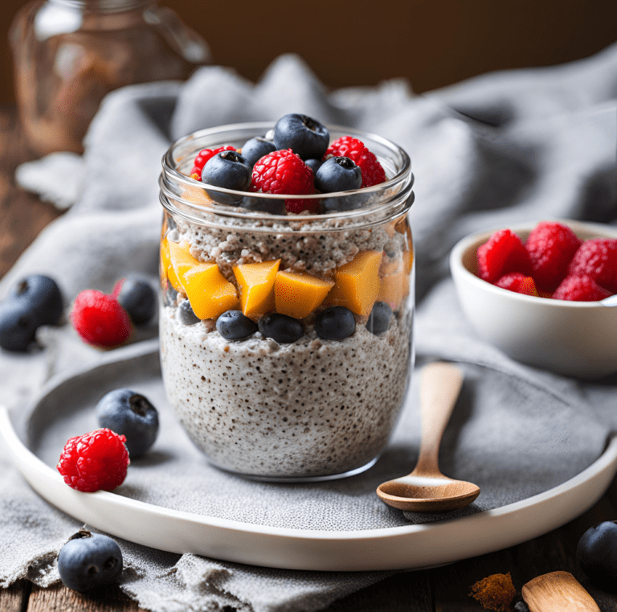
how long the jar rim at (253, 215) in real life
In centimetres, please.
around 7.5 cm
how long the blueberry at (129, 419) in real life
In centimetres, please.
around 2.2 cm
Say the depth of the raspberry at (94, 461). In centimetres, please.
around 33.0 cm
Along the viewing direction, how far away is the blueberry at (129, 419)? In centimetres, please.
around 35.9 cm
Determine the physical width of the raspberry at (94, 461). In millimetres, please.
around 21 mm
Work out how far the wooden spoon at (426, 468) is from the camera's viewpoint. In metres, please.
around 0.343 m
